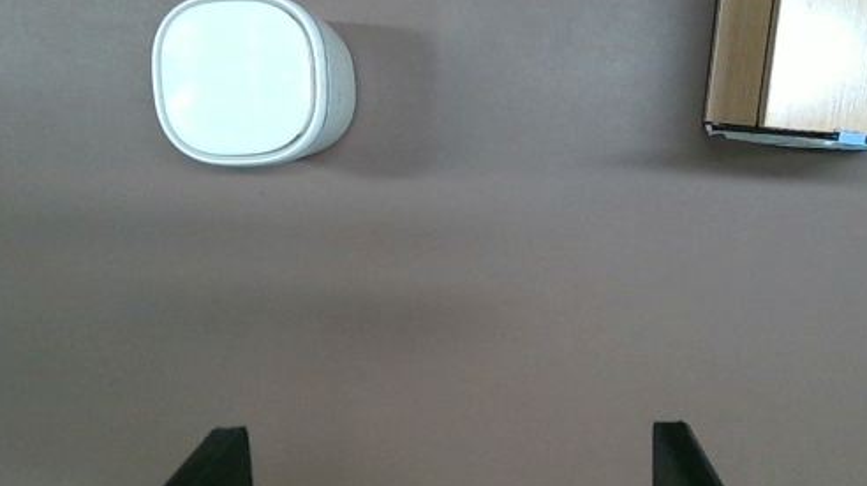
[INFO] offset to the lid, gripper frame: left by 7.6in, up by 4.2in, forward by 14.4in
